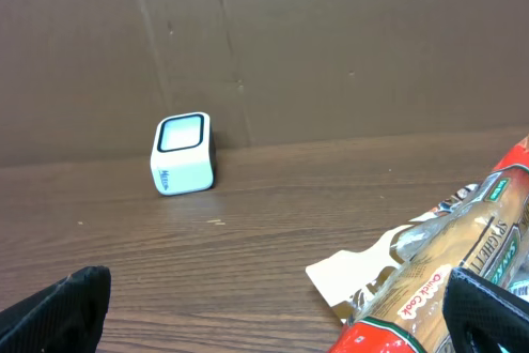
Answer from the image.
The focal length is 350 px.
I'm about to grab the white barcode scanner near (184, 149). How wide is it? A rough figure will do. About 10cm across.
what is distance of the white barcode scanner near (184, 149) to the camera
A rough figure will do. It's about 53cm away.
